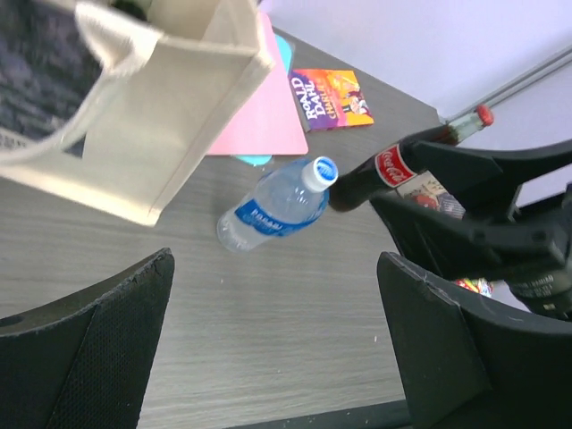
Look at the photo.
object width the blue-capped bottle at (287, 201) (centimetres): 6.9
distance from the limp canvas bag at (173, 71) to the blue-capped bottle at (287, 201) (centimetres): 18.5
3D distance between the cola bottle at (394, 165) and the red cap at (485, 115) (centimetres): 13.0
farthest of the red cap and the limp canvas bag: red cap
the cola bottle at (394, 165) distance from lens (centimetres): 50.4
